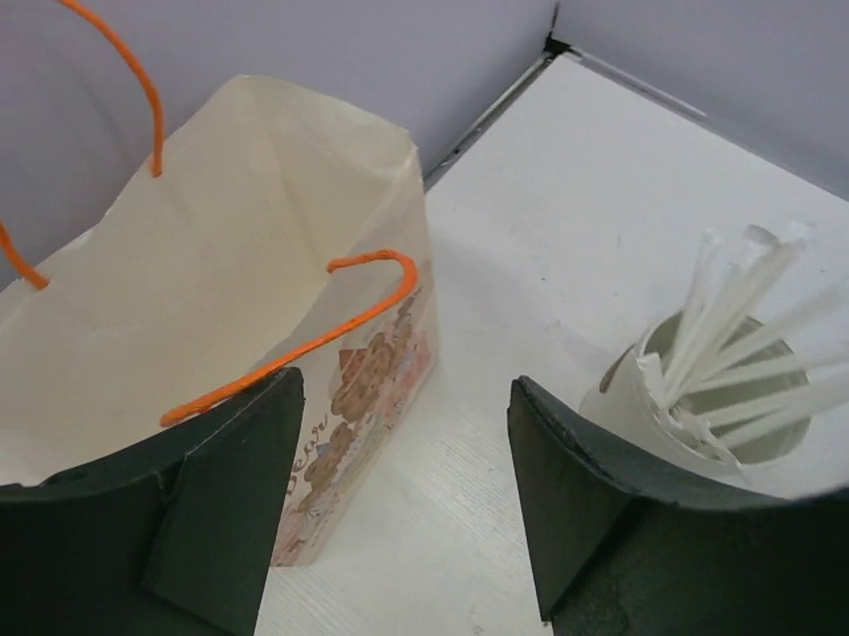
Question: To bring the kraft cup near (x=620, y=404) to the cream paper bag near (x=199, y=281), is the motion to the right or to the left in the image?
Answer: left

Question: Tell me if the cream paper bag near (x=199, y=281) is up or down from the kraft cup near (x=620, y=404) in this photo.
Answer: up

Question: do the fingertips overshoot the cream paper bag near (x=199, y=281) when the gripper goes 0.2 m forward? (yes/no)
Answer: yes

